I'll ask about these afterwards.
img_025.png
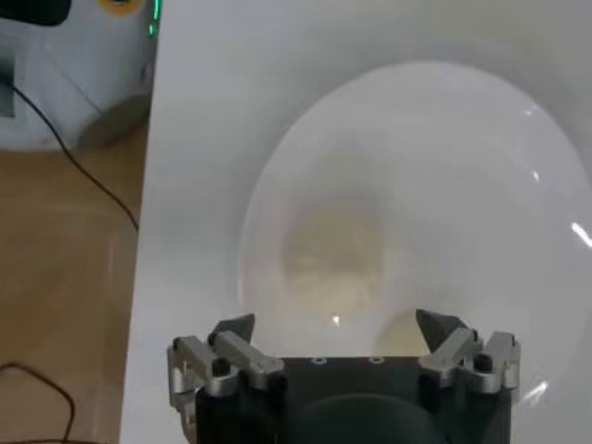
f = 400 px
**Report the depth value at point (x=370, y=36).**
That's 31.7 cm.

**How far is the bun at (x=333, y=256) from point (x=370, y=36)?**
Just about 17.8 cm.

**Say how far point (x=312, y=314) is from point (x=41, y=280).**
It's about 92.7 cm.

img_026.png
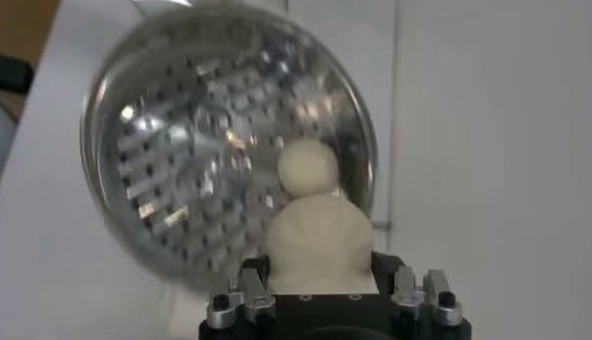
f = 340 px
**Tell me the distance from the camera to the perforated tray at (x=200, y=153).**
Looks like 38.9 cm.

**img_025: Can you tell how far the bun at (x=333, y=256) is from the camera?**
Somewhere near 31.6 cm.

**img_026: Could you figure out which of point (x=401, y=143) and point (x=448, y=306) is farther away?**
My answer is point (x=401, y=143).

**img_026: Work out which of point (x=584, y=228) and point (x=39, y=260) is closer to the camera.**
The nearer one is point (x=584, y=228).

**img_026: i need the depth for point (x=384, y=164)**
Roughly 67.9 cm.

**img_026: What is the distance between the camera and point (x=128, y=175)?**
Looks like 35.6 cm.

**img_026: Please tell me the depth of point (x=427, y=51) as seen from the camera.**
Close to 68.2 cm.

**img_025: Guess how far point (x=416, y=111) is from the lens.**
Looks like 31.1 cm.

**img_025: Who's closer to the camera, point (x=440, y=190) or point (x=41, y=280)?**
That's point (x=440, y=190).

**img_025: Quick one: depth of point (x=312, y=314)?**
Estimated at 31.5 cm.

